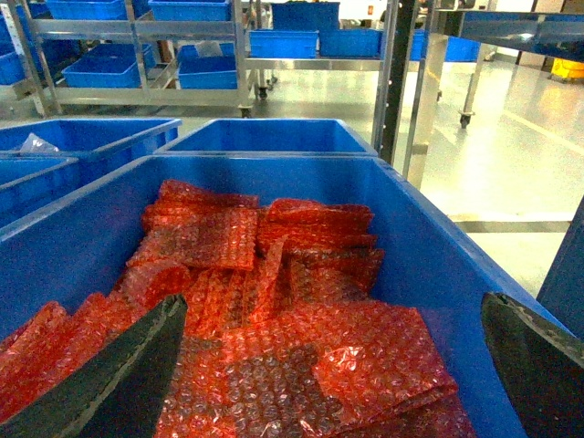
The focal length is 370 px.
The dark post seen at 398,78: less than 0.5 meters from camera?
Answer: No.
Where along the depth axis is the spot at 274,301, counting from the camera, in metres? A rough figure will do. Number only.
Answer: 0.33
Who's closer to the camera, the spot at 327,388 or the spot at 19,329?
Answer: spot at 327,388
